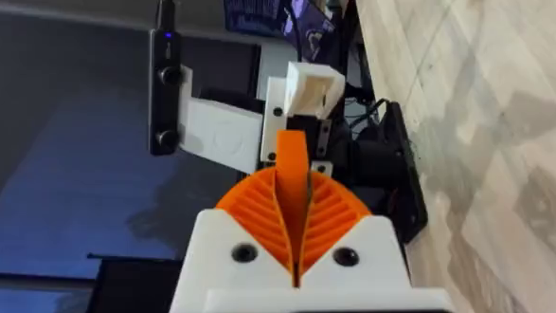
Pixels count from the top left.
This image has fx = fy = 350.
> Need to know the nearer one: the point at (410, 163) or the point at (117, 143).
the point at (410, 163)
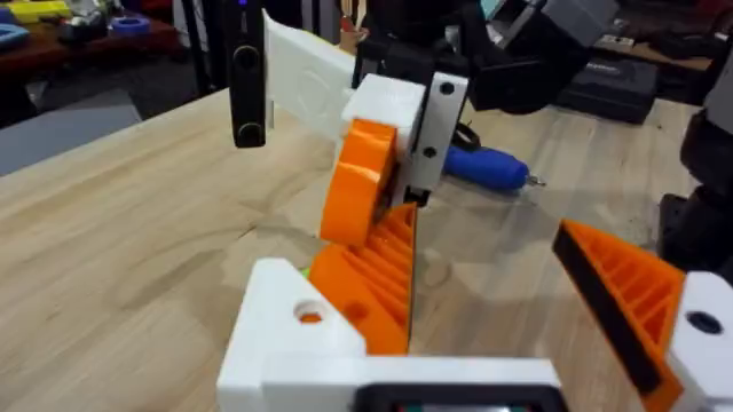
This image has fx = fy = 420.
> Need to know the nearer one: the point at (243, 48) or the point at (166, 76).
the point at (243, 48)
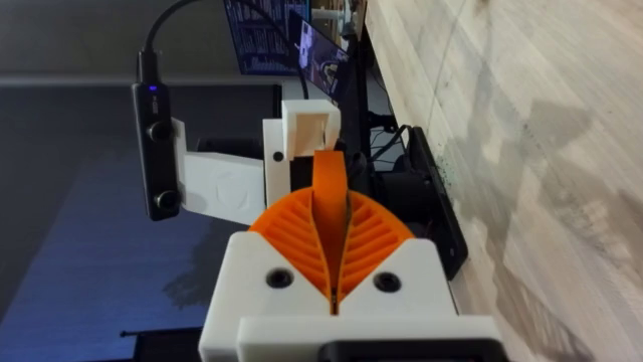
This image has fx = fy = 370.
> Need to know the nearer one: the point at (561, 40) or the point at (71, 76).
the point at (561, 40)
